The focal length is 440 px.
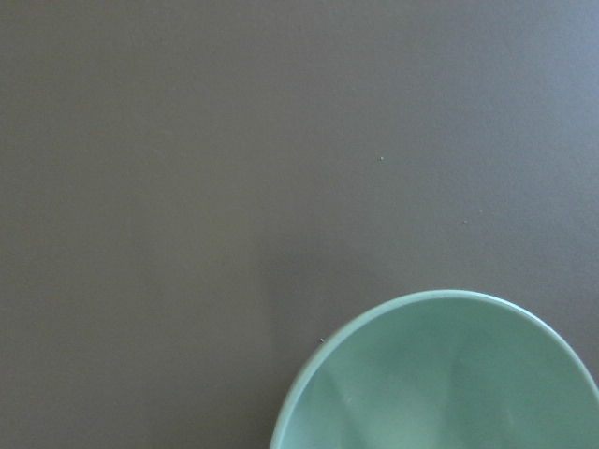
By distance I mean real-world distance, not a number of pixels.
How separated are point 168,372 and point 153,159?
0.321 feet

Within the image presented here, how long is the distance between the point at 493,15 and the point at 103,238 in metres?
0.241

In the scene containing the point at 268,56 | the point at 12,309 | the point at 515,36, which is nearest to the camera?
the point at 12,309

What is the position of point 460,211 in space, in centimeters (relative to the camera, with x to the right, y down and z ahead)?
(8.5, -0.8, 23.0)

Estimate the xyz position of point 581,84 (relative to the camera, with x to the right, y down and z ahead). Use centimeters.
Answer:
(16.5, -8.3, 25.3)

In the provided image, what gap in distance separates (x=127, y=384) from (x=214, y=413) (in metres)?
0.040

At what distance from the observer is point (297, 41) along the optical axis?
224 millimetres

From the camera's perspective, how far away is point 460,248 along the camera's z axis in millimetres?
227

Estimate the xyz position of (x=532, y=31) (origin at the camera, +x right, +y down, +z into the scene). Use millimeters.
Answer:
(135, -114, 251)

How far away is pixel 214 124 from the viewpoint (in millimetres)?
211

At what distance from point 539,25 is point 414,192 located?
131mm

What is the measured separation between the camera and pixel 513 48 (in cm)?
24.7

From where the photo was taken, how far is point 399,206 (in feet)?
0.734

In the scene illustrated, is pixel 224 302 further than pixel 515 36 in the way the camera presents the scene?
No

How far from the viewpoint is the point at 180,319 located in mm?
198

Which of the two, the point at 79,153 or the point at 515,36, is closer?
the point at 79,153

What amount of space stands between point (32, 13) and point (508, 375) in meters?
0.269

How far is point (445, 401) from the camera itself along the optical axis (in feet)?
0.657

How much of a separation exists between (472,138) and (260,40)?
0.123m

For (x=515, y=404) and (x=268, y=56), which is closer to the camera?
(x=515, y=404)

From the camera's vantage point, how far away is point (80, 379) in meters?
0.188

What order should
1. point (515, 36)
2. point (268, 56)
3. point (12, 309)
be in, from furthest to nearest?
point (515, 36) > point (268, 56) > point (12, 309)

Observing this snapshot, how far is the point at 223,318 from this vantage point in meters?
0.201
